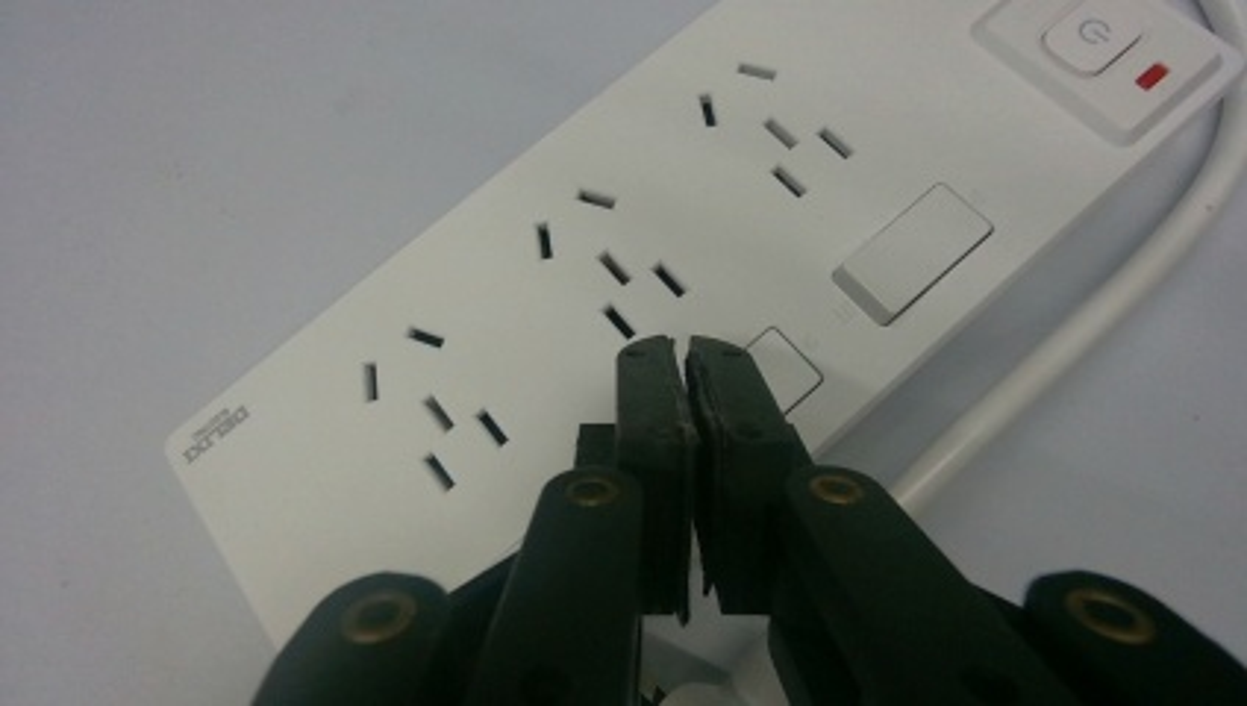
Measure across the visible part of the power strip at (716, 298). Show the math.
Physical size ≈ 8.4 cm
Endpoints: (574, 115), (829, 442)
Size in pixels = √((829 − 574)² + (442 − 115)²) = 415 px
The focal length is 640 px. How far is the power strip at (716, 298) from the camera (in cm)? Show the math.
Distance from the camera = focal length × physical size ÷ size in pixels = 640 × 8.4 ÷ 415 = 13.0 cm
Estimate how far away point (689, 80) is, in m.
0.135
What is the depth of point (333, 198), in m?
0.167
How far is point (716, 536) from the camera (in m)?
0.074
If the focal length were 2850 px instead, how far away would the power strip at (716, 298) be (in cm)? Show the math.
Distance from the camera = focal length × physical size ÷ size in pixels = 2850 × 8.4 ÷ 415 = 57.7 cm
